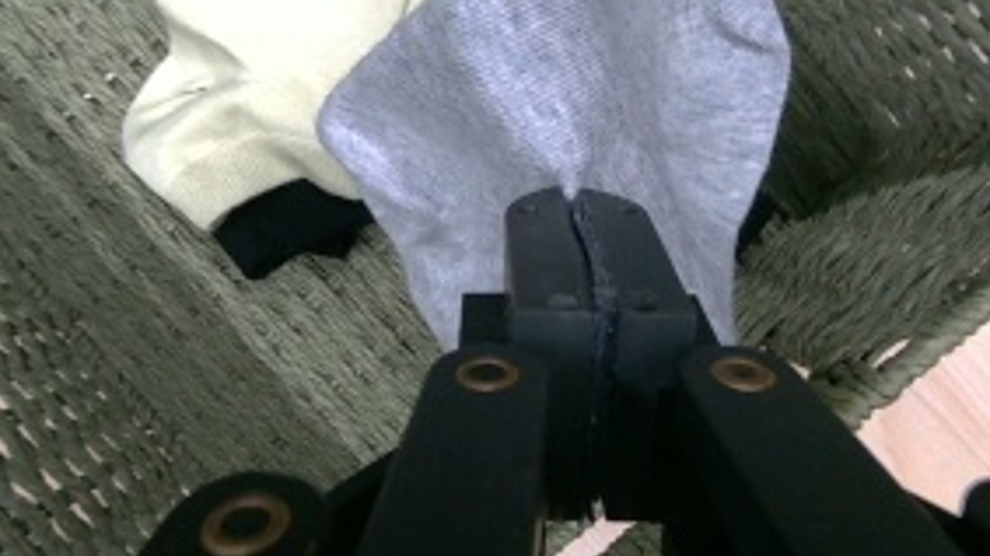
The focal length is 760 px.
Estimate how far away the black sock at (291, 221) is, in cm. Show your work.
Actual size ≈ 2.1 cm
Edges: (283, 186), (300, 254)
Apparent size = √((300 - 283)² + (254 - 186)²) = 70 px
Depth = focal length × actual size / apparent size = 760 × 2.1 / 70 = 22.8 cm
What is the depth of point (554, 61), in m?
0.136
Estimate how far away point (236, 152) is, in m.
0.225
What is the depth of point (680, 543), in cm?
7.7
